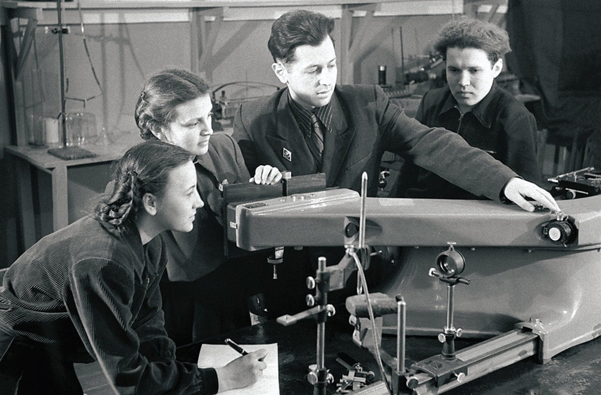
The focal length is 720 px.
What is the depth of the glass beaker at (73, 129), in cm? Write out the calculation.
Endpoints: (73, 112), (76, 145)
Physical span: about 15.9 cm
Span in the image = sqrt((76 - 73)^2 + (145 - 112)^2) = 33 px
Depth = focal length * physical span / span in the image = 720 * 15.9 / 33 = 346.9 cm
